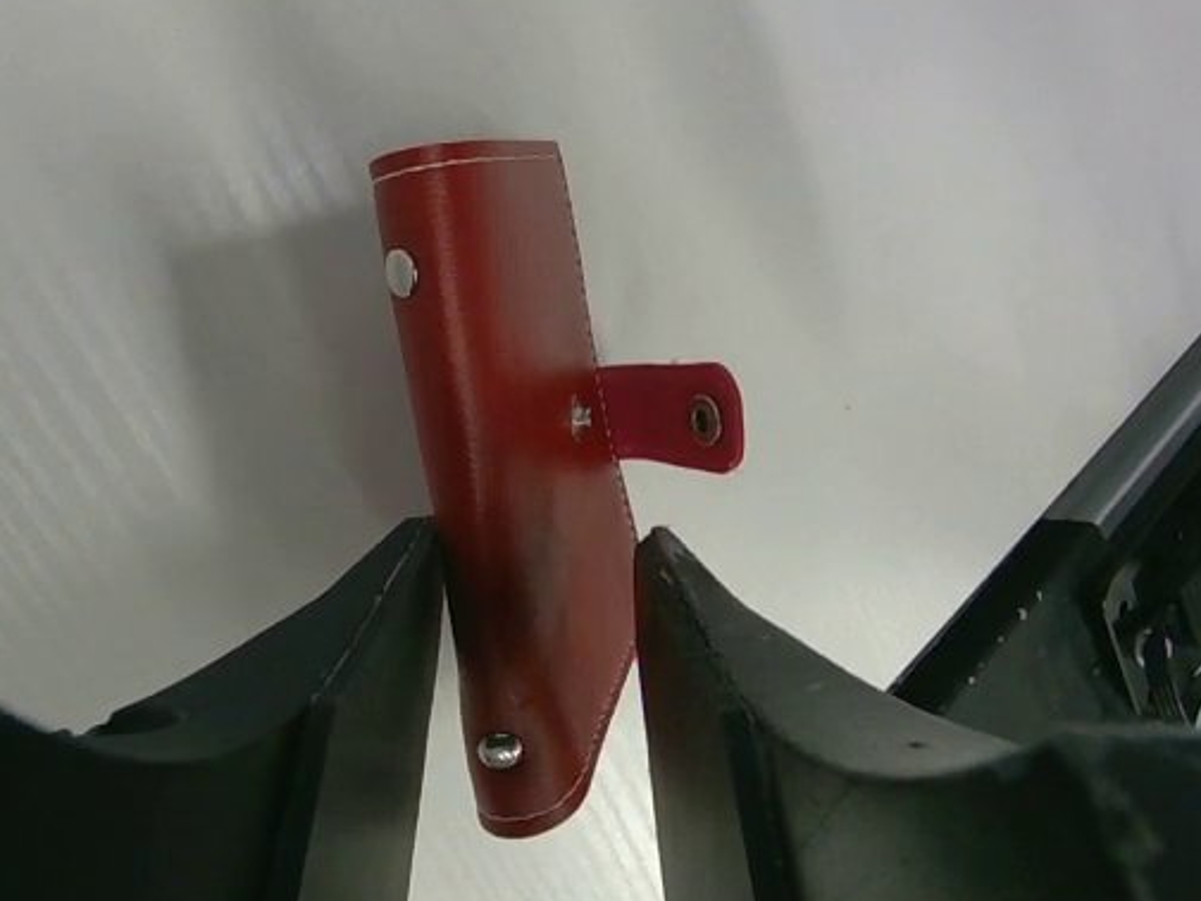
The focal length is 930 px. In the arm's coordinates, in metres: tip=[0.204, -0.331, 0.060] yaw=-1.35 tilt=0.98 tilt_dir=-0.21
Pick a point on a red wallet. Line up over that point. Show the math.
Red wallet: pixel (527, 427)
Spot straight below the gripper: (532, 550)
Offset right in the image ≈ -0.005 m
Offset up in the image ≈ 0.020 m
Image right, in the arm's axes = (cos(yaw), sin(yaw)) = (cos(-1.35), sin(-1.35)) = (0.219, -0.976)
Image up, in the arm's axes = (-sin(yaw), cos(yaw)) = (0.976, 0.219)
Move = offset right × image right + offset up × image up = -0.005 × (0.219, -0.976) + 0.020 × (0.976, 0.219) = (0.018, 0.009) m
Target = tip + move = (0.204, -0.331) + (0.018, 0.009) = (0.222, -0.322) m
Distance to move = √(0.018² + 0.009²) = 0.02012 m
Lined up before moving (within 0.02 m)? 0.02012 ≥ 0.02, so no
